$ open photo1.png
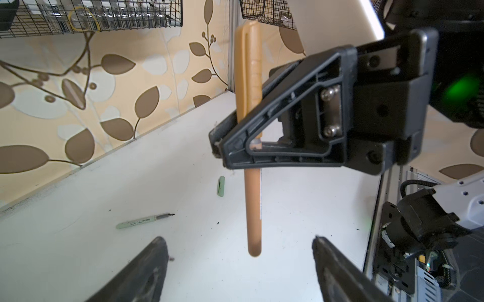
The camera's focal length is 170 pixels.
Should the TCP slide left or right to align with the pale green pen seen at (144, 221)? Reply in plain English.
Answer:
Left, no doubt.
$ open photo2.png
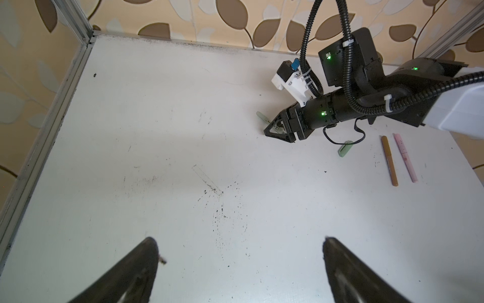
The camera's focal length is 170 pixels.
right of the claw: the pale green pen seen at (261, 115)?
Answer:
yep
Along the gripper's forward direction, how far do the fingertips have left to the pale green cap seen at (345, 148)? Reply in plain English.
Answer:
It's 33.9 cm.
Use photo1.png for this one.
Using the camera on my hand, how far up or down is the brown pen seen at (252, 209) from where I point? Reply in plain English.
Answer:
About 0.7 cm up.
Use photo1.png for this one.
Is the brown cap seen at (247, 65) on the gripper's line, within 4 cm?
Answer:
nope
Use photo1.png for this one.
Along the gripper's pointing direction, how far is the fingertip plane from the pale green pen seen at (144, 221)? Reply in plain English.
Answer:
About 21.6 cm along the axis.
